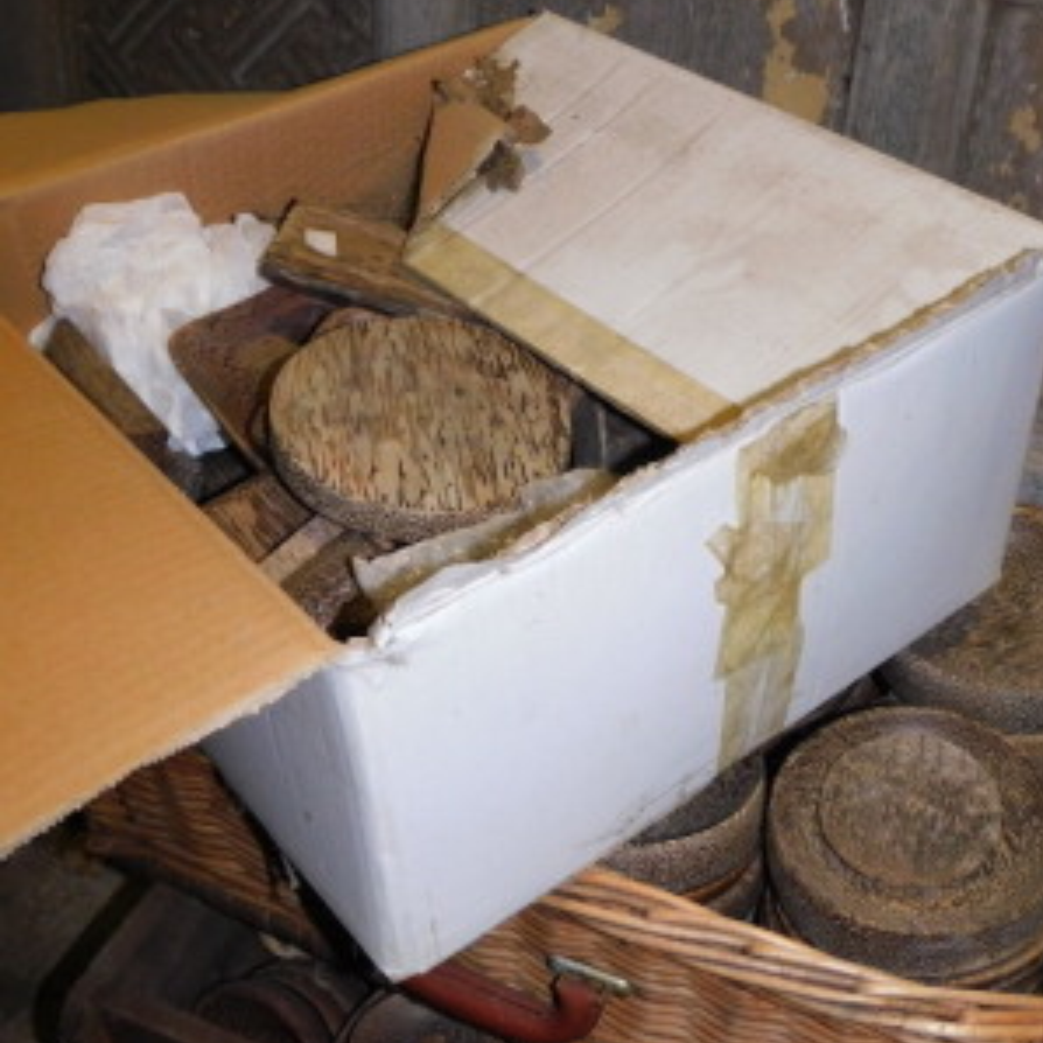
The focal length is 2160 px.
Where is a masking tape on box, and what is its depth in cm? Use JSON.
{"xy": [771, 572], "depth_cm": 101.3}
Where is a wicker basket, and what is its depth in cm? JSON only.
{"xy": [806, 1006], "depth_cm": 108.9}
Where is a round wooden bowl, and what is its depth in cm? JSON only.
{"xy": [922, 848], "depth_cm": 113.5}
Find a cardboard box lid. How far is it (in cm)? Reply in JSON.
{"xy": [701, 232], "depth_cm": 106.3}
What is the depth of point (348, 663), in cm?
87.5
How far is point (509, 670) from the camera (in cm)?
93.4
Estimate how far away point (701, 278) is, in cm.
104.3
